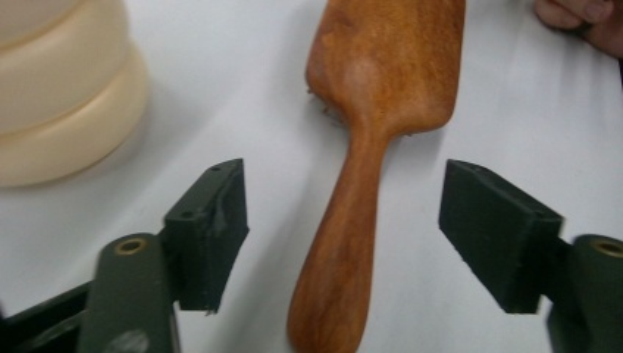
Distance from camera: which is greater, the point at (340,212) or the hairbrush located at (381,66)?
1: the hairbrush located at (381,66) 2: the point at (340,212)
Answer: 1
Give the depth of the point at (19,230) relative to the camera.
1: 0.401 m 2: 0.135 m 3: 0.078 m 4: 0.232 m
Answer: 2
Next, the distance between the point at (572,130) and the point at (548,88).
1: 0.009 m 2: 0.038 m 3: 0.081 m 4: 0.018 m
Answer: 2
Okay, the point at (516,240) versus the point at (344,277): which one's closer to the camera?
1: the point at (344,277) 2: the point at (516,240)
Answer: 2
Find the distance between the point at (548,88) and the camera.
1: 0.055 m 2: 0.238 m 3: 0.090 m 4: 0.146 m
Answer: 2
Less than 0.07 m from the camera: is that where the point at (337,161) is?
1: No 2: Yes
Answer: 1
What's the z-distance of the point at (572,130) from the camera?
1: 0.077 m 2: 0.220 m 3: 0.131 m 4: 0.046 m
Answer: 2
